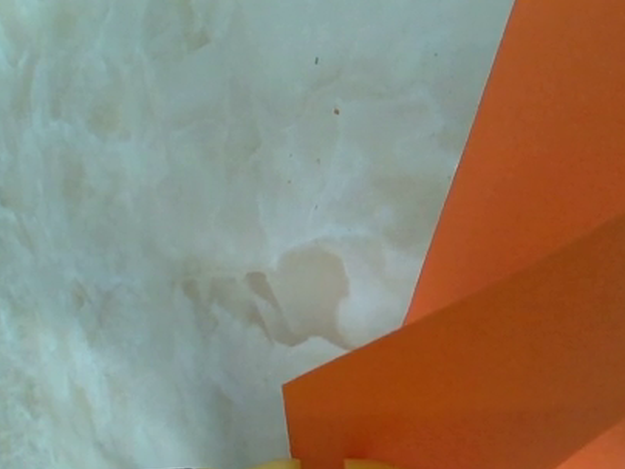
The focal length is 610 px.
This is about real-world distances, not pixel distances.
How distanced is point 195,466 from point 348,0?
0.162 meters

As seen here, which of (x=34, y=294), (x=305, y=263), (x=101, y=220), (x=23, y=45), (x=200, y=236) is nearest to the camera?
(x=305, y=263)

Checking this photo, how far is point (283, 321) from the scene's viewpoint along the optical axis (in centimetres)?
16.3

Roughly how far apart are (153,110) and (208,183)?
3.5cm

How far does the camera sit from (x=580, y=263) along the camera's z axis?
0.273 ft

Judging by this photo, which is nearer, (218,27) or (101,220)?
(218,27)

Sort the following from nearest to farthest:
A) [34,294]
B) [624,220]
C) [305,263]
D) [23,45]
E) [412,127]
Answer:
[624,220] < [412,127] < [305,263] < [23,45] < [34,294]

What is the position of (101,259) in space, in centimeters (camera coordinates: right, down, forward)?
(-8.3, 1.0, 24.1)

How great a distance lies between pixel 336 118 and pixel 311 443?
75mm

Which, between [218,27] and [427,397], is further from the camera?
[218,27]

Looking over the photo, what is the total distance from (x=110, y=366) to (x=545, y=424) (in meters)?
0.202

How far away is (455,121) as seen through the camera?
0.380ft

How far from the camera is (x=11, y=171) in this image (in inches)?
11.83

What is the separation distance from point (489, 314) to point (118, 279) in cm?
17.9

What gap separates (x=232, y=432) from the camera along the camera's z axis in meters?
0.190

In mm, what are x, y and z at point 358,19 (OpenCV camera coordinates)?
(10, -45, 129)

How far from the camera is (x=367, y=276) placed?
0.453 ft

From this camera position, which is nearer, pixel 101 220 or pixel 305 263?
pixel 305 263

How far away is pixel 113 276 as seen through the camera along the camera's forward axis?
0.235m

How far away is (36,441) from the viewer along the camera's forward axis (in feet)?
1.137

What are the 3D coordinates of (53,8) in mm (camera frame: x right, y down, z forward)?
(-99, -86, 235)

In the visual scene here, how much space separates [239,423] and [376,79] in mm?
114

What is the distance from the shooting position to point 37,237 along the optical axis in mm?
289
